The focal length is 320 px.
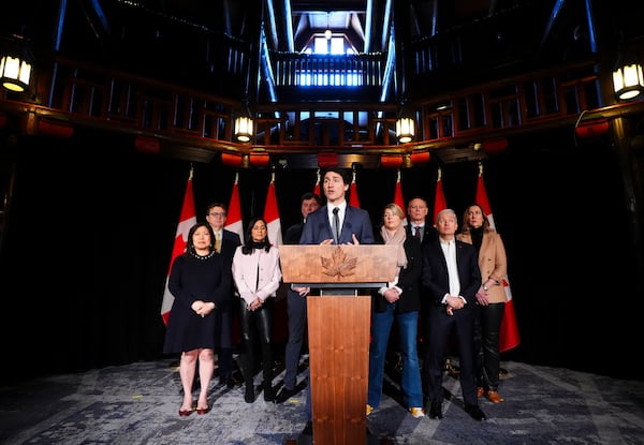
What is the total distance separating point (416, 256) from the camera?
98.9 inches

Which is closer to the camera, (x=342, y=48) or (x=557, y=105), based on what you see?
(x=557, y=105)

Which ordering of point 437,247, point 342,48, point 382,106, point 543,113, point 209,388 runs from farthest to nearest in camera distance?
point 342,48 → point 382,106 → point 543,113 → point 209,388 → point 437,247

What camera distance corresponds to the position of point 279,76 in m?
7.39

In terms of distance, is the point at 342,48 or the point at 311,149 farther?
the point at 342,48

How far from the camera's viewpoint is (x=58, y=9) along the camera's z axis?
3709 mm

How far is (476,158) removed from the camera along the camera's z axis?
14.1ft

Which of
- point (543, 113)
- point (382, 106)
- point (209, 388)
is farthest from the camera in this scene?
point (382, 106)

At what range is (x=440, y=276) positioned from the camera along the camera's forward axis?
249 centimetres

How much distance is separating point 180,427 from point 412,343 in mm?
1772

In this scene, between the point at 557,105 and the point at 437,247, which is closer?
the point at 437,247

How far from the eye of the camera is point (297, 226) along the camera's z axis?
340 centimetres

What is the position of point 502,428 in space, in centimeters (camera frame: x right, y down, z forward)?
(128, 145, 229)

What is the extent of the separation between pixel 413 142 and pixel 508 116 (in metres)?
1.16

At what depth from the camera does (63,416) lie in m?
2.50

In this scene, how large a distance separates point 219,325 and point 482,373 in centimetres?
241

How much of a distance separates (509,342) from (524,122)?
8.45 ft

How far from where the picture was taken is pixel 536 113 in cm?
537

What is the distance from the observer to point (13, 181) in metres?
3.37

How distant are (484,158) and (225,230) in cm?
343

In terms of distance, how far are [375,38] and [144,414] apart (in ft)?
28.0

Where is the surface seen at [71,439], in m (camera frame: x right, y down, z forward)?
(-1.65, 1.43, 2.14)

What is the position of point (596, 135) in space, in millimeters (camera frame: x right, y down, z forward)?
(2999, -951, 3549)
